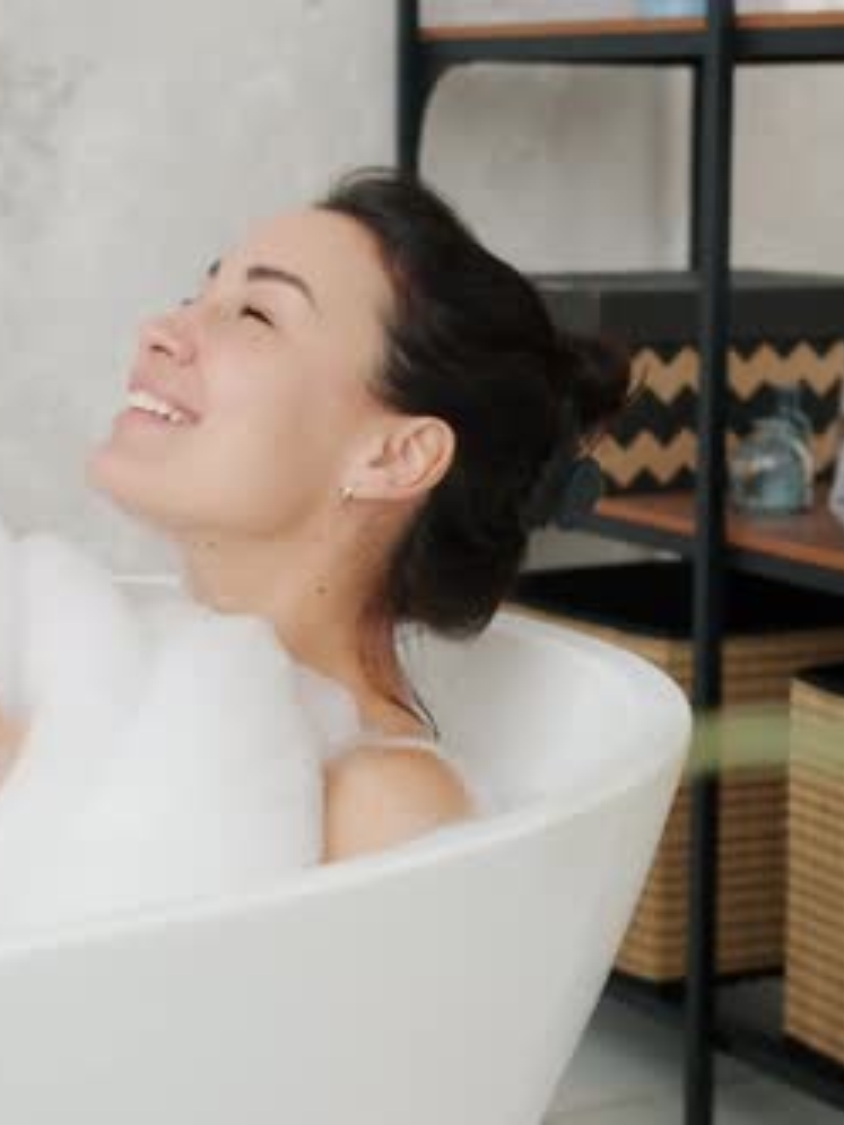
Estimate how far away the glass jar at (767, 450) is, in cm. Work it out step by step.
Endpoints: (772, 386), (772, 515)
Actual size: about 13.1 cm
Size in pixels = 515 - 386 = 129 px
Focal length: about 2430 px
Distance = focal length * actual size / size in pixels = 2430 * 13.1 / 129 = 246.8 cm
